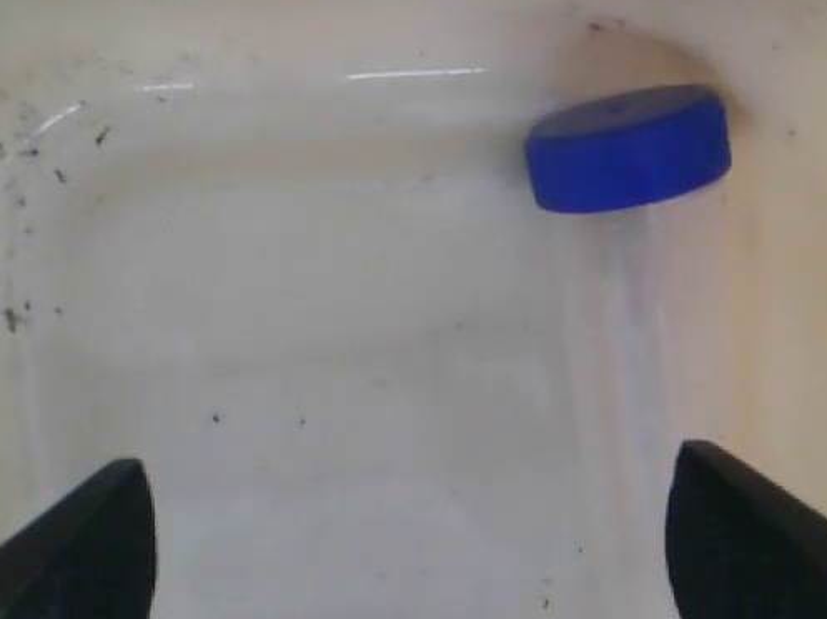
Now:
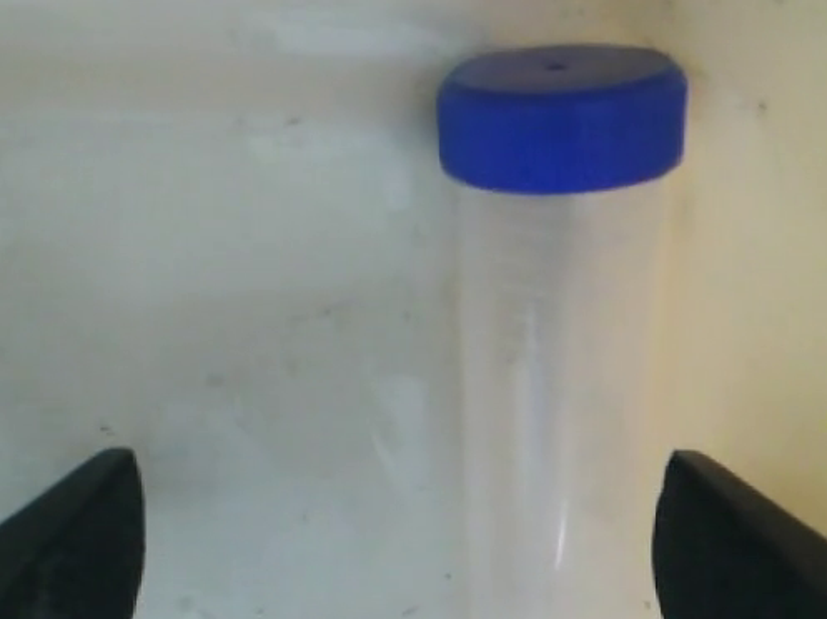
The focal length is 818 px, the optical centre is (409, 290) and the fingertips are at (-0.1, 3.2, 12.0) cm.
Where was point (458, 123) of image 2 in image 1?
[542, 165]
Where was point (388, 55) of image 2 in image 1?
[496, 119]
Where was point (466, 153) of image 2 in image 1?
[551, 188]
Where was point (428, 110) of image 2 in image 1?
[520, 158]
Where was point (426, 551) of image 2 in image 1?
[562, 528]
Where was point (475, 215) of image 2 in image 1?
[565, 236]
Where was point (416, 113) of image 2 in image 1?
[514, 162]
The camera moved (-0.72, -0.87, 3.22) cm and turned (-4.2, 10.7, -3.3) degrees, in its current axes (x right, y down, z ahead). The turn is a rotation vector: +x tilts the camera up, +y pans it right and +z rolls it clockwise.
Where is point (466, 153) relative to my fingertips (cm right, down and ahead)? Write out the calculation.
Match in image 1: (551, 188)
Lens distortion: small
With the camera's turn undone = (551, 188) rotated by (4.2, -10.7, 3.3) degrees = (405, 132)
Parallax in x = 405 - 466 = -61 px
Pixels from centre = 405 - 409 = -4 px
Depth = (focal length * move right - pixels from centre * move ahead) / parallax = (818 * (-0.72) - (-4) * 3.22) / (-61) = (-588.96 - (-12.88)) / (-61) = -576.08 / (-61) = 9.4 cm
Right of the camera = (x - centre x) * depth / focal length = (466 - 409) * 9.4 / 818 = 0.7 cm
Down from the camera = (y - centre y) * depth / focal length = (153 - 290) * 9.4 / 818 = -1.6 cm
From the fingertips = (right, down, depth) - fingertips = (0.7, -1.6, 9.4) - (-0.1, 3.2, 12.0) = (0.8, -4.8, -2.6) cm
Between the fingers? no
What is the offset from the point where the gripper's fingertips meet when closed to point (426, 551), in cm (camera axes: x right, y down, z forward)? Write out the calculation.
Match in image 1: (562, 528)
Lens distortion: small
With the camera's turn undone = (562, 528) rotated by (4.2, -10.7, 3.3) degrees = (394, 465)
Parallax in y = 465 - 551 = -86 px
Pixels from centre = 465 - 290 = 175 px
Depth = (focal length * move down - pixels from centre * move ahead) / parallax = (818 * (-0.87) - 175 * 3.22) / (-86) = (-711.66 - 563.5) / (-86) = -1275.16 / (-86) = 14.8 cm
Right of the camera = (x - centre x) * depth / focal length = (426 - 409) * 14.8 / 818 = 0.3 cm
Down from the camera = (y - centre y) * depth / focal length = (551 - 290) * 14.8 / 818 = 4.7 cm
From the fingertips = (right, down, depth) - fingertips = (0.3, 4.7, 14.8) - (-0.1, 3.2, 12.0) = (0.4, 1.5, 2.8) cm
Between the fingers? no
